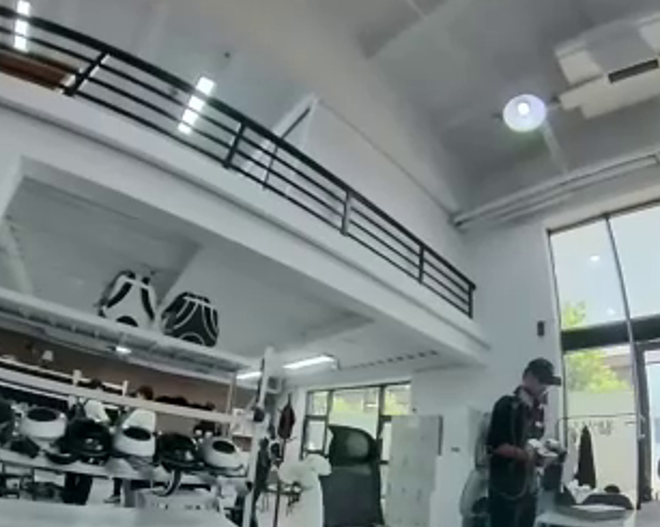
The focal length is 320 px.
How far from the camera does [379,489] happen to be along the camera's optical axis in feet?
4.171

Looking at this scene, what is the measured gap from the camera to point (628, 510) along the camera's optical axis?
0.948 meters

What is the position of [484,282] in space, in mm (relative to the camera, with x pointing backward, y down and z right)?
(-4727, 214, 2368)

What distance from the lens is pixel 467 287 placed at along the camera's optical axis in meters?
4.760

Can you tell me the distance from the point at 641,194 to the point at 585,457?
11.617ft

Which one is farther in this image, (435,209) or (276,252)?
(435,209)

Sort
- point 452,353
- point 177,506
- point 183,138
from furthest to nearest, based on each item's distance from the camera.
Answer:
1. point 452,353
2. point 183,138
3. point 177,506

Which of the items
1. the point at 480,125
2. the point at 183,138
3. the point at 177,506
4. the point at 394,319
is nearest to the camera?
the point at 177,506

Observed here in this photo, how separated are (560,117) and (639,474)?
15.496 feet

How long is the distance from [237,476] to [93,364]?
17.382 feet

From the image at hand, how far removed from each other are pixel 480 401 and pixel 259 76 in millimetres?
5833

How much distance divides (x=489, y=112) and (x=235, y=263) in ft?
14.033

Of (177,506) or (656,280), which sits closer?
(177,506)

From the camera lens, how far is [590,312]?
3.477 m

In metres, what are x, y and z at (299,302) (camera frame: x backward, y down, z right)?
(-3.664, 0.425, -0.341)

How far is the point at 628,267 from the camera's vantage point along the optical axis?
11.022 feet

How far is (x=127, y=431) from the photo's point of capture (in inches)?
65.43

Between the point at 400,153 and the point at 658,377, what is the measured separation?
4.426 meters

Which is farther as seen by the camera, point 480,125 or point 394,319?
point 480,125

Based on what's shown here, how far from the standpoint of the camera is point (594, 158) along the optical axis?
376.2 cm

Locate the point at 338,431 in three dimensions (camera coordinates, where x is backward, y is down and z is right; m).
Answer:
(-1.233, 0.695, 0.026)

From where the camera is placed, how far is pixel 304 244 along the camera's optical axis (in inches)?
107.46

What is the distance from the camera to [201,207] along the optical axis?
2.277m
